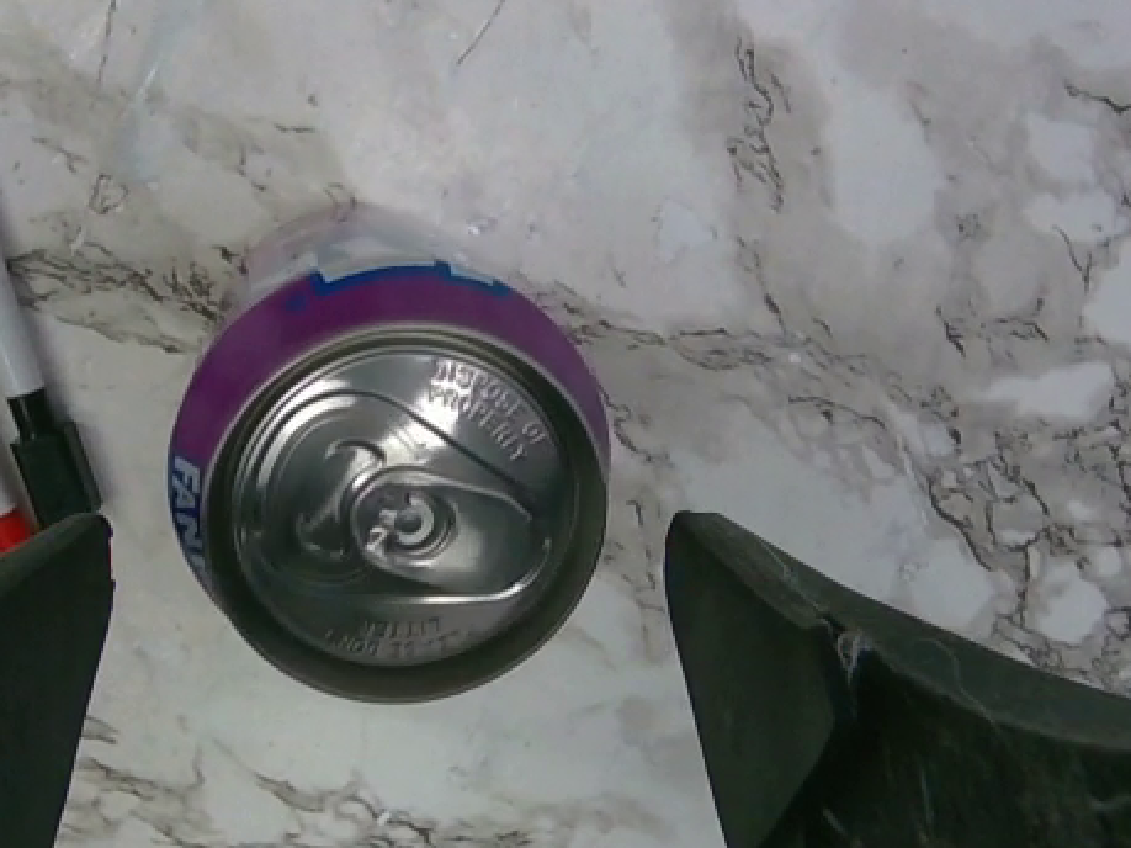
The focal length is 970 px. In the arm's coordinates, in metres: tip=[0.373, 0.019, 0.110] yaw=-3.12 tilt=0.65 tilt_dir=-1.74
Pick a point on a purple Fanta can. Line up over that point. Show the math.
Purple Fanta can: at (388, 467)
Where the gripper would land: (389, 527)
Gap right in the image: about -0.002 m
Gap up in the image: about 0.016 m
Image right, in the arm's axes = (cos(yaw), sin(yaw)) = (cos(-3.12), sin(-3.12)) = (-1.000, -0.022)
Image up, in the arm's axes = (-sin(yaw), cos(yaw)) = (0.022, -1.000)
Move = gap right * image right + gap up * image up = -0.002 * (-1.000, -0.022) + 0.016 * (0.022, -1.000) = (0.002, -0.016) m
Goal = tip + move = (0.373, 0.019) + (0.002, -0.016) = (0.375, 0.003) m
Length of the move = sqrt(0.002^2 + (-0.016)^2) = 0.016 m
Lined up already (within 0.02 m)? 0.016 < 0.02, so yes
